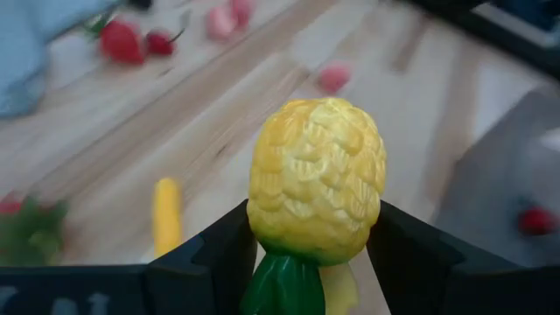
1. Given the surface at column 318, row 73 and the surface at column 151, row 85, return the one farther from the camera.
surface at column 318, row 73
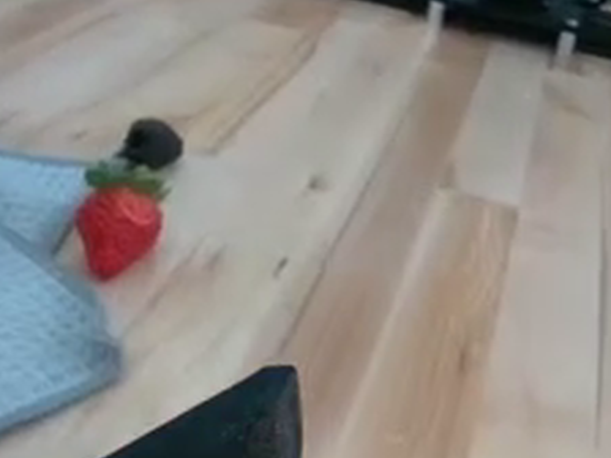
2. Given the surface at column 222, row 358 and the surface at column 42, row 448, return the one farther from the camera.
surface at column 222, row 358
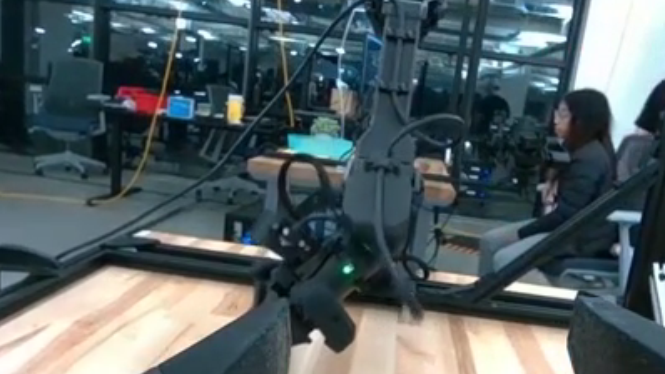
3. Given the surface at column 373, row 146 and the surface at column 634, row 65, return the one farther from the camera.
surface at column 634, row 65
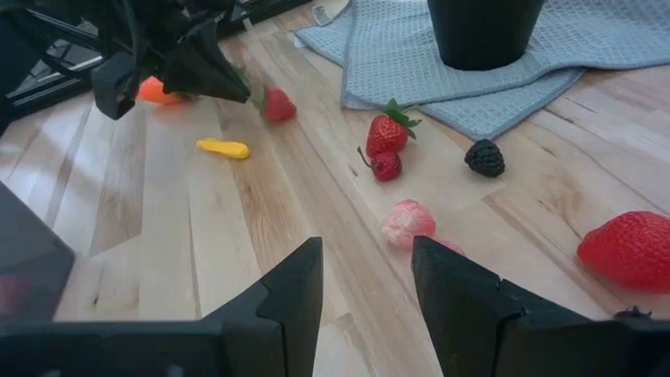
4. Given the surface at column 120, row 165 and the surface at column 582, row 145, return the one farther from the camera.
surface at column 120, row 165
